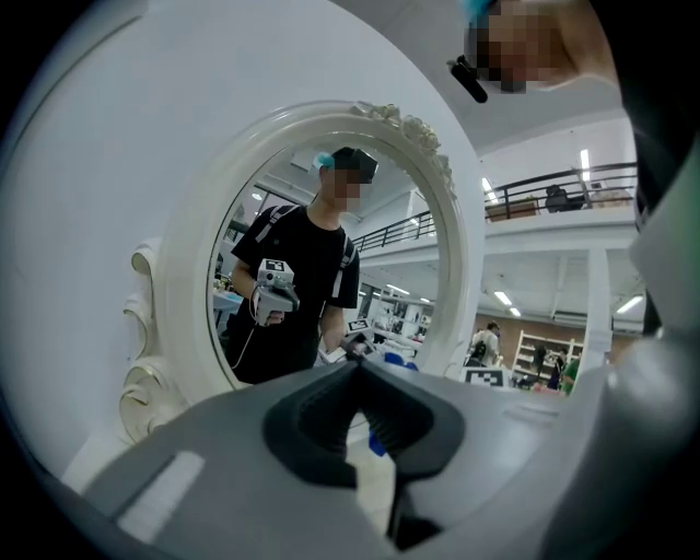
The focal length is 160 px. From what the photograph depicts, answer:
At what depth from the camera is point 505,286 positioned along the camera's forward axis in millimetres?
3244

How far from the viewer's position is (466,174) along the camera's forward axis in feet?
1.569

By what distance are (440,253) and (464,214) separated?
19.7 centimetres

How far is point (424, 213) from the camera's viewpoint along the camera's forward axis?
3007mm

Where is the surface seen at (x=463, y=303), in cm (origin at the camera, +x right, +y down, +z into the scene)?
(26.7, 5.6, 36.2)

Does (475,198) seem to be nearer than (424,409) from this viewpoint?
No

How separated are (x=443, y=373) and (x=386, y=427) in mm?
377

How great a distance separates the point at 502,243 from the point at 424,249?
1369 millimetres

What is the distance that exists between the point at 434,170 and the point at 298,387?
0.431 metres

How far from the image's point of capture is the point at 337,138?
0.767 feet

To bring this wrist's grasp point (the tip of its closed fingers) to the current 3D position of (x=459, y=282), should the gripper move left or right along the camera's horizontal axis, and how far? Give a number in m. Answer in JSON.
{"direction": "right", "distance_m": 0.246}

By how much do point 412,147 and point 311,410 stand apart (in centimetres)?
42.4

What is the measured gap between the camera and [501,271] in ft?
9.174

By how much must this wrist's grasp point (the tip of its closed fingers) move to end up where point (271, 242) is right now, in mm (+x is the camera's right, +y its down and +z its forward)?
(-332, -204, 488)

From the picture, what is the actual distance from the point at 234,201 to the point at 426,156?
369 millimetres

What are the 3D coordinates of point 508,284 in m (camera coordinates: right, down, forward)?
(3.739, 0.105, 3.170)

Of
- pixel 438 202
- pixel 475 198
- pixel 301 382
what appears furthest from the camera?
pixel 475 198

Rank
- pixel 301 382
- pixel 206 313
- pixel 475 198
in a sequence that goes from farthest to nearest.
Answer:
1. pixel 475 198
2. pixel 206 313
3. pixel 301 382

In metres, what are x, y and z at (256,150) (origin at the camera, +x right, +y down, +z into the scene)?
(-0.119, -0.159, 0.152)

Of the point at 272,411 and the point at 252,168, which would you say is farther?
the point at 252,168

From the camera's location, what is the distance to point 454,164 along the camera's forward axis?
42.5cm

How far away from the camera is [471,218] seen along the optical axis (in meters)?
0.479

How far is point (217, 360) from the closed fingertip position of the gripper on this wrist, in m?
0.204

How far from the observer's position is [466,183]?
47.0 cm

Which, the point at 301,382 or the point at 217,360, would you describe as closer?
the point at 301,382

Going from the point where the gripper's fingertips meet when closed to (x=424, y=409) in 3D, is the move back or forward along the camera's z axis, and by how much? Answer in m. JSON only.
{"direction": "back", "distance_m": 0.056}

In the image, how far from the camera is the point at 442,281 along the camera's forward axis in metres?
0.382
